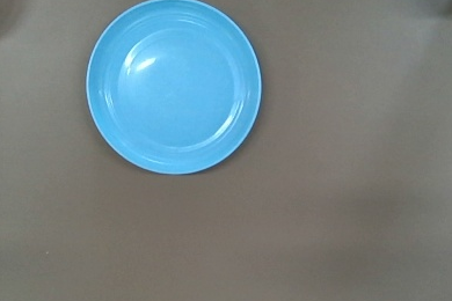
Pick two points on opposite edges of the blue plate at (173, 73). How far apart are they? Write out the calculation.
Physical size ≈ 19.9 cm
Edge pixels: (87, 85), (260, 85)
Apparent size = 260 - 87 = 173 px
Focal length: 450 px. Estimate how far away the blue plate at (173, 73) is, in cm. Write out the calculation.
Distance from the camera = focal length × physical size / apparent size = 450 × 19.9 / 173 = 51.8 cm
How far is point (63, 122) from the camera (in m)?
0.538
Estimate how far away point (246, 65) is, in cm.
51.8
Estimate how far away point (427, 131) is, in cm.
54.3
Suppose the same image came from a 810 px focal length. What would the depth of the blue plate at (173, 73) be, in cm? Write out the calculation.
Distance from the camera = focal length × physical size / apparent size = 810 × 19.9 / 173 = 93.2 cm
